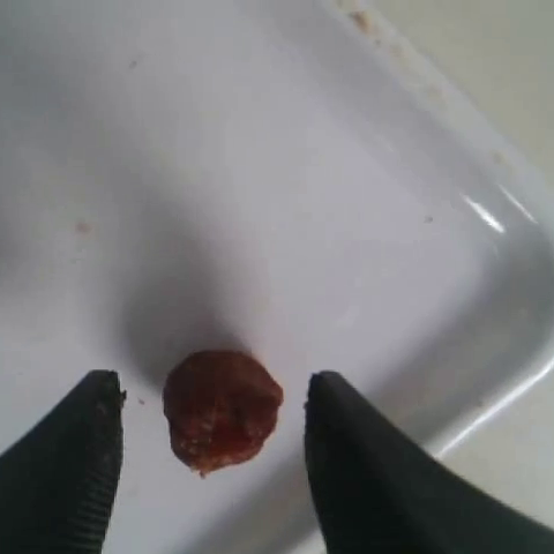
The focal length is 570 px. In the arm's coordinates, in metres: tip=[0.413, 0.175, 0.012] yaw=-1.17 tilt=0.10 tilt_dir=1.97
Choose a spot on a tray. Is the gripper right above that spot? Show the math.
Tray: pixel (193, 173)
Where the gripper would land: (217, 362)
Gap right in the image ≈ -0.008 m
Gap up in the image ≈ 0.043 m
Image right, in the arm's axes = (cos(yaw), sin(yaw)) = (cos(-1.17), sin(-1.17)) = (0.390, -0.921)
Image up, in the arm's axes = (-sin(yaw), cos(yaw)) = (0.921, 0.390)
Move = gap right × image right + gap up × image up = -0.008 × (0.390, -0.921) + 0.043 × (0.921, 0.390) = (0.036, 0.024) m
Target = tip + move = (0.413, 0.175) + (0.036, 0.024) = (0.449, 0.199) m
Length of the move = √(0.036² + 0.024²) = 0.043 m
Lined up (within 0.02 m)? 0.043 ≥ 0.02, so no
